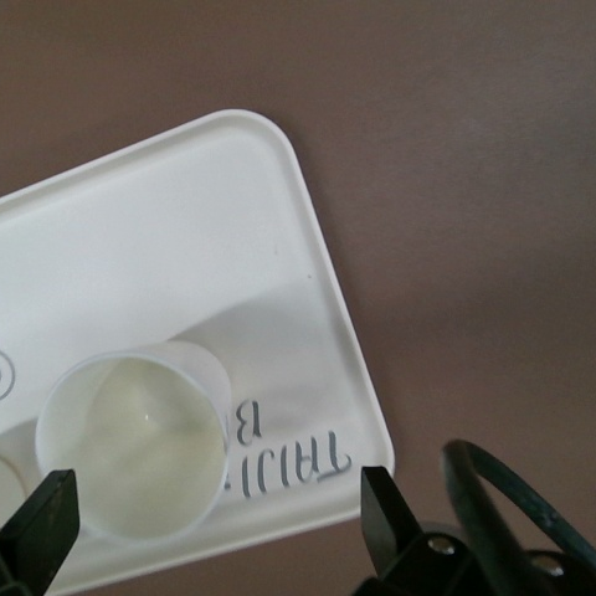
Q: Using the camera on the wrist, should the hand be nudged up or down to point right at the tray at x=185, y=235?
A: up
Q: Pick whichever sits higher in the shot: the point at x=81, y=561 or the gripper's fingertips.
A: the gripper's fingertips
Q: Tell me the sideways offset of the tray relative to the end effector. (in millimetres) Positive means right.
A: -23
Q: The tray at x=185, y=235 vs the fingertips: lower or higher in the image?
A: higher
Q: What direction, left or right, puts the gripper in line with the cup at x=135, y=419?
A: left
